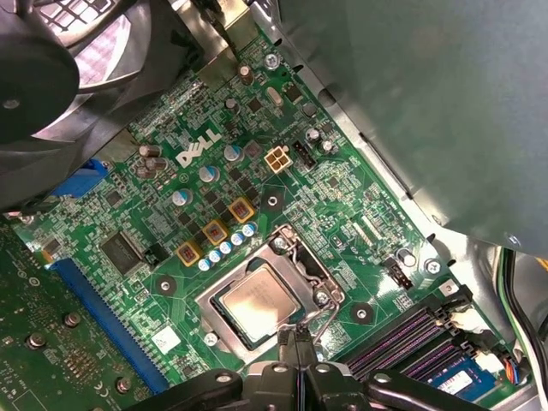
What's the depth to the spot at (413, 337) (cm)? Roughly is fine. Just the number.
17
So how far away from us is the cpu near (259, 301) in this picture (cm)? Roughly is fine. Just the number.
18
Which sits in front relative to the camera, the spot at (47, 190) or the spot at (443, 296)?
spot at (47, 190)
